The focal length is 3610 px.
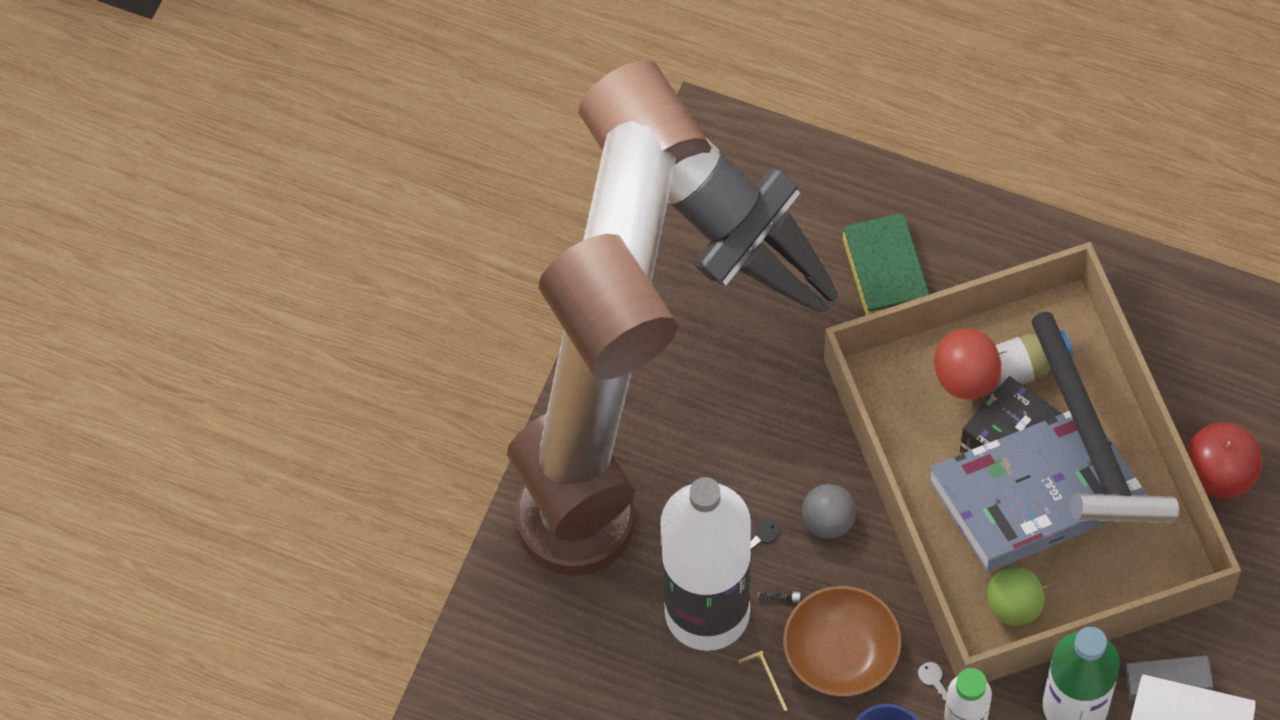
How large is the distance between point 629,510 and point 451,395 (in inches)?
45.72

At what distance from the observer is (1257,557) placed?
375.3 cm

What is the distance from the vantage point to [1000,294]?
385.5 centimetres

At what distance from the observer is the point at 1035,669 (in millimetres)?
3706

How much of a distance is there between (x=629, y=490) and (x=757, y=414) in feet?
0.794

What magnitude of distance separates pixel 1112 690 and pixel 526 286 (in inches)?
61.61

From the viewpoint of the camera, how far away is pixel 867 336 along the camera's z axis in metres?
3.832

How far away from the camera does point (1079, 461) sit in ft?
12.198

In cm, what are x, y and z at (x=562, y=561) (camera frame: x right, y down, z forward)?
(-8.0, 20.8, 373.3)

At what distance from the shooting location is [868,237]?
3.892 m

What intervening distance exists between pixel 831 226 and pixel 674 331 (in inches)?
23.12

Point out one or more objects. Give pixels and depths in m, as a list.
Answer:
- bolt (780, 596): 3.738 m
- block (1171, 671): 3.680 m

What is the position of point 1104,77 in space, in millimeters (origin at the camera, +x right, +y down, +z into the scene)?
(653, -397, 5072)

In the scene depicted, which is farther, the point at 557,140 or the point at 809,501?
the point at 557,140

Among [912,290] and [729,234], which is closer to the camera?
[729,234]

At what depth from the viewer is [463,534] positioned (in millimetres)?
4797

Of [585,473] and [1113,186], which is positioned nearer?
[585,473]

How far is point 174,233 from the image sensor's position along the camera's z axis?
5002mm
